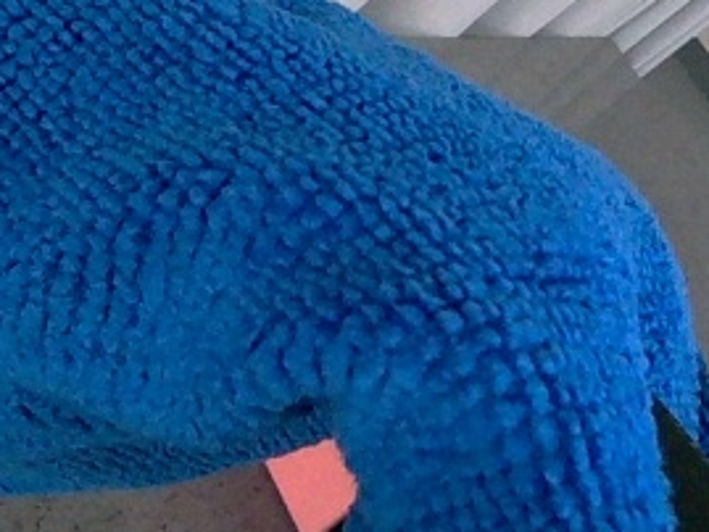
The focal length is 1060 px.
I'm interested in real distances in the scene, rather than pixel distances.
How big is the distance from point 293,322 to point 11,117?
0.038 meters

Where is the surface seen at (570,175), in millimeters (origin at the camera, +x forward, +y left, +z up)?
(88, -18, 8)

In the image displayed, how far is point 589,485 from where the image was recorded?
0.069m

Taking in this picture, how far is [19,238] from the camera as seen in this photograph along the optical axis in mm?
92

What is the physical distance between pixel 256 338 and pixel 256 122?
0.067ft

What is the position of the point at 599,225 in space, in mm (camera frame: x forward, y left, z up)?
(85, -20, 3)

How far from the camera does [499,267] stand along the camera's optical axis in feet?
0.246

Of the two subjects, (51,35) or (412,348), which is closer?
(412,348)

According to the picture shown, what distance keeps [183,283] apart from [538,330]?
0.093ft

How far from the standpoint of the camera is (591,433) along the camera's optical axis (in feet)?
0.230

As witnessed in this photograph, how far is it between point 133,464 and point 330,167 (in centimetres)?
4.6

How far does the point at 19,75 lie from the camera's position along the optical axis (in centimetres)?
9.9

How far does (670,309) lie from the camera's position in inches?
4.12

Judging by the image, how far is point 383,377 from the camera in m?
0.072

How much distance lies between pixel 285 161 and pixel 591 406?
3.0cm

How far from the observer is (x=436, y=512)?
0.071 meters

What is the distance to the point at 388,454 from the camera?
0.239ft

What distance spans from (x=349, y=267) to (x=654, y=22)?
1.115 metres

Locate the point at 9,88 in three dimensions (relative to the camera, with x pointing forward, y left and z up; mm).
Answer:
(98, 32, 17)
